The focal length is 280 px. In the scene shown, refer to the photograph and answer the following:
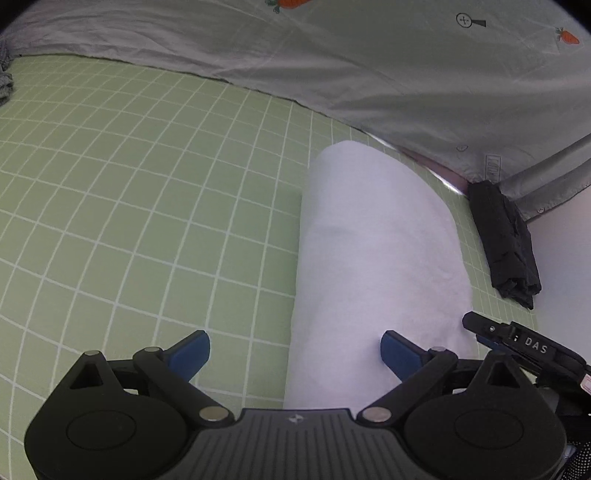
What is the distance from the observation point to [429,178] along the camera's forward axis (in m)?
0.513

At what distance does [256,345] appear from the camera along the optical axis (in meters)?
0.220

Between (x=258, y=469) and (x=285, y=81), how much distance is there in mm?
515

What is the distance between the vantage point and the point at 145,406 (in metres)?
0.058

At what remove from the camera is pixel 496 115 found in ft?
1.233

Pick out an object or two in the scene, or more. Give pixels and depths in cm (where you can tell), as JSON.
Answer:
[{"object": "green grid mat", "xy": [148, 192], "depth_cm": 23.8}, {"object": "black folded garment", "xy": [506, 240], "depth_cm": 43.8}, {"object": "white folded cloth", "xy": [377, 251]}]

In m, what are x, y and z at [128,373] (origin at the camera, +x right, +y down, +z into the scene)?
(-0.057, 0.037, 0.078)

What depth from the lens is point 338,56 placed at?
1.210 ft

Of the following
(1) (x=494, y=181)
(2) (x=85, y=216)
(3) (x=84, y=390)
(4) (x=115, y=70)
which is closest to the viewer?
(3) (x=84, y=390)

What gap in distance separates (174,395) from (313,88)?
0.505m

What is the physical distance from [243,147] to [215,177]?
7.1 cm

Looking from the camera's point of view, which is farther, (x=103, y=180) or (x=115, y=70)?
(x=115, y=70)

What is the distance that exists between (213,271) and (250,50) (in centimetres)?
39.4

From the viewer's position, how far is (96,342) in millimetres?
165

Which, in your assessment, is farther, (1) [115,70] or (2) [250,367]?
(1) [115,70]

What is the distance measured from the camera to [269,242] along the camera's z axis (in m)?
0.271

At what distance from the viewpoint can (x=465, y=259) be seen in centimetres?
43.4

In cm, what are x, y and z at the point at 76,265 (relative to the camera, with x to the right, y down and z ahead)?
(-18.2, -0.1, 17.9)
